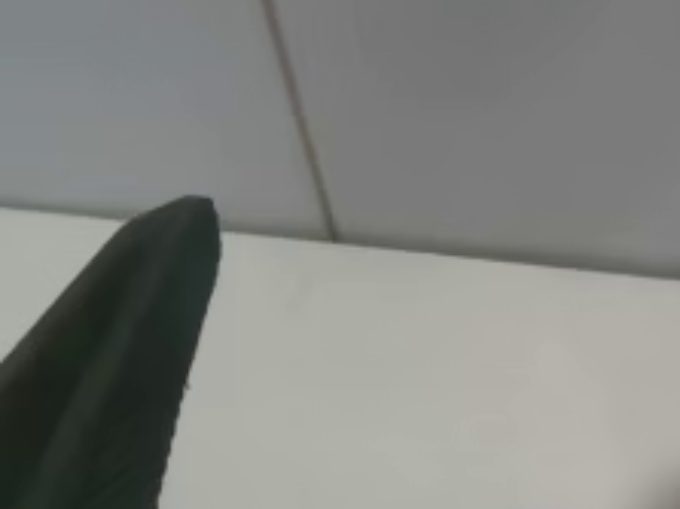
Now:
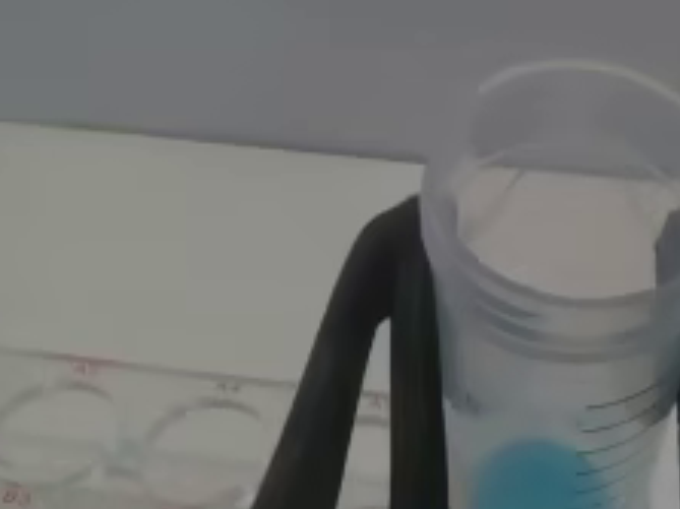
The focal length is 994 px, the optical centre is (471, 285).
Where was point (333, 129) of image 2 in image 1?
out of view
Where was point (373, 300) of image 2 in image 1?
on the gripper
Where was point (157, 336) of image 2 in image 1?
out of view
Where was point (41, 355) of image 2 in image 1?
out of view
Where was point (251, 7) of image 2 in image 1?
out of view
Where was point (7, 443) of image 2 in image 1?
out of view
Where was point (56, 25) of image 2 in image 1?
out of view
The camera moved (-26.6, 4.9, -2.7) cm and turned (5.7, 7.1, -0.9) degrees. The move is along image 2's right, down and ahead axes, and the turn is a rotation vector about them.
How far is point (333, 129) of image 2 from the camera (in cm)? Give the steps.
Same point in image 1: out of view, so can't triangulate
Depth ~ 40.9 cm
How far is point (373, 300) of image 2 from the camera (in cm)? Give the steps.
Same point in image 1: it moves with the camera, so can't triangulate
Depth ~ 11.1 cm
